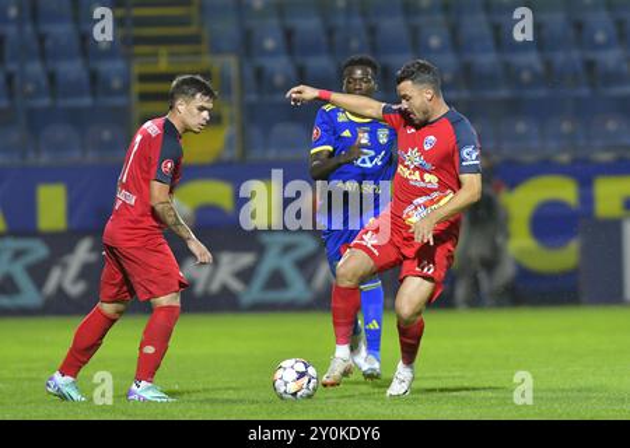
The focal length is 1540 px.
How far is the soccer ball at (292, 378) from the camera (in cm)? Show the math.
Edge pixels: (272, 378), (318, 378)
True span ≈ 26.7 cm
Span in pixels = 318 - 272 = 46 px
Distance = focal length × true span / span in pixels = 1540 × 26.7 / 46 = 893.9 cm
